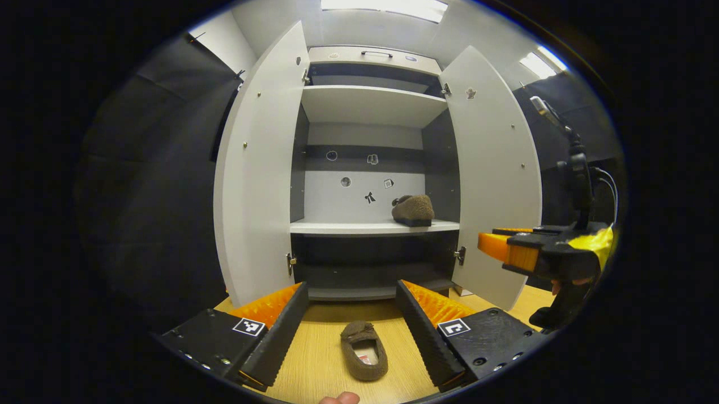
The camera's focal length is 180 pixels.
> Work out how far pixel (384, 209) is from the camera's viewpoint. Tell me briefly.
70.6 cm, roughly.
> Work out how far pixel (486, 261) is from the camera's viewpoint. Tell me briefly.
32.7 cm, roughly.
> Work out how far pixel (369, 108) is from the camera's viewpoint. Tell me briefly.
56.3 cm, roughly.
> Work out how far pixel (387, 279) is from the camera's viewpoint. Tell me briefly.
50.5 cm, roughly.
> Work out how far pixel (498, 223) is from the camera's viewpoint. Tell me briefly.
30.1 cm, roughly.
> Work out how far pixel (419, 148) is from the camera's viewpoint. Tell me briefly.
70.1 cm, roughly.
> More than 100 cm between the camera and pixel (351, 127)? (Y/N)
N
